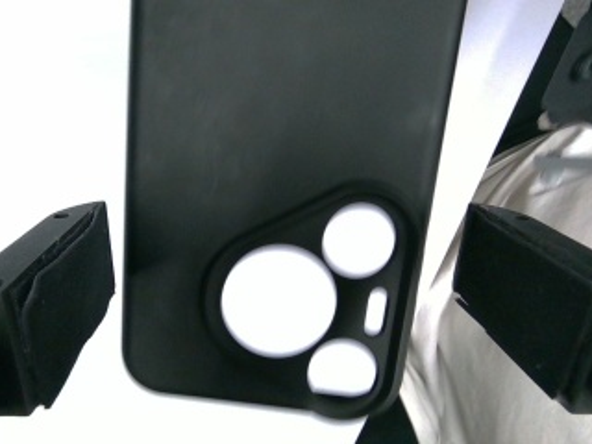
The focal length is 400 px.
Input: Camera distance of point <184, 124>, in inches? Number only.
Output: 3.6
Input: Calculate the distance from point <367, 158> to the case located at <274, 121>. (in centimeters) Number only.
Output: 2.3
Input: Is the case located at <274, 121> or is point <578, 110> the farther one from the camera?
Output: point <578, 110>
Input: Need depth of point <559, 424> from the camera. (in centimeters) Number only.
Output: 24.3
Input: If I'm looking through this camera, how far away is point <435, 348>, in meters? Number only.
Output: 0.317
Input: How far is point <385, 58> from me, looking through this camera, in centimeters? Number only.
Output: 9.3
